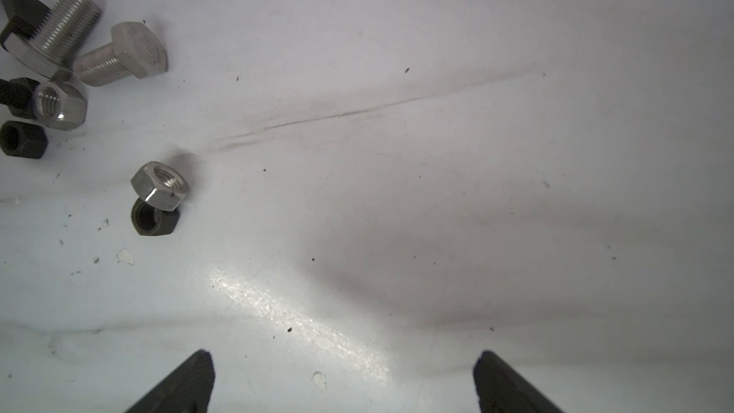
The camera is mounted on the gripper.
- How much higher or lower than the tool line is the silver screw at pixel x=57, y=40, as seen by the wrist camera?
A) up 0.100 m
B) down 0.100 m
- A)
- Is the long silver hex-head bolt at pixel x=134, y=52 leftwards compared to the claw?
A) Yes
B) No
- A)
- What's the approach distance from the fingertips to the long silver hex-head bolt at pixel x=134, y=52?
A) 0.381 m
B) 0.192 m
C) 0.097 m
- C)
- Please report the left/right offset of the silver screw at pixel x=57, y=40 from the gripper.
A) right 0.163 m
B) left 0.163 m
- B)
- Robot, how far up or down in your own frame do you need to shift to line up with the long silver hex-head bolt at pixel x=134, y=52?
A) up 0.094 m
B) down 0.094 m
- A)
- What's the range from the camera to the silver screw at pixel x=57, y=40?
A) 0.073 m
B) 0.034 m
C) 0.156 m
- C)
